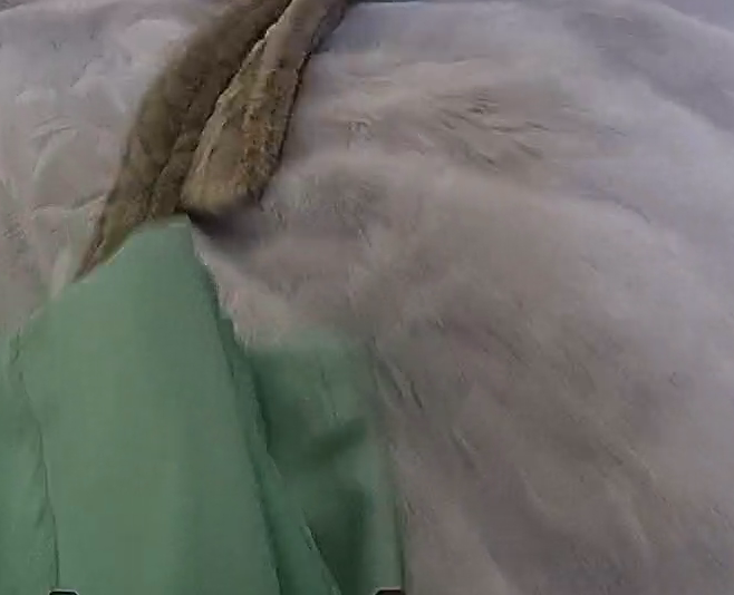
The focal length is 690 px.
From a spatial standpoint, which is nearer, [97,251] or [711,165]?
[711,165]

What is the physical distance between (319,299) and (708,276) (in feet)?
0.389

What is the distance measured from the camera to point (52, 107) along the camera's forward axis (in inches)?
13.24

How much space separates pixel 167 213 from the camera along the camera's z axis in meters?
0.261

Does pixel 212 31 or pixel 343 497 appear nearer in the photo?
pixel 343 497

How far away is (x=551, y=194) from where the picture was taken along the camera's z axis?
20.1 cm

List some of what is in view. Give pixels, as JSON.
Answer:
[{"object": "garment", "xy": [38, 523]}]

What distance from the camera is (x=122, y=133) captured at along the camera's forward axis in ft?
0.980

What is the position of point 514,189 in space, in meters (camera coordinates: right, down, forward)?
(0.045, -0.034, 0.207)

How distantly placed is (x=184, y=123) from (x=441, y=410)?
0.163 metres

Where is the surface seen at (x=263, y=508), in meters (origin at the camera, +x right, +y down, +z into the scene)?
(-0.024, 0.051, 0.161)

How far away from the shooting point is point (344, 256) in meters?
0.222

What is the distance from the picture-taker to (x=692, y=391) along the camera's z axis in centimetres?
16.0

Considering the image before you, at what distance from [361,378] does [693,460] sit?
0.311 feet

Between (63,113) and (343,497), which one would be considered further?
(63,113)

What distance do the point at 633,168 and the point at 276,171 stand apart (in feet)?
0.412

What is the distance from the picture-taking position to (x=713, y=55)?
20.1cm

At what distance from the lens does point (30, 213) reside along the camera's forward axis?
0.992 ft
